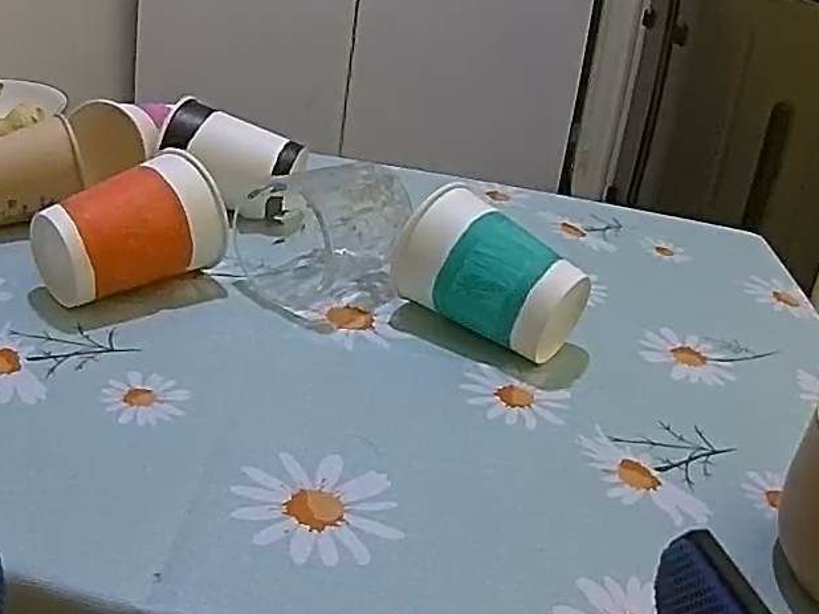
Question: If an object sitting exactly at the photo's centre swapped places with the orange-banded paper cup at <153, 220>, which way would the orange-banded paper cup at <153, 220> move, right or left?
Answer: right

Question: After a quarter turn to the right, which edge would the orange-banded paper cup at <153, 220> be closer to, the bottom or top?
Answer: top

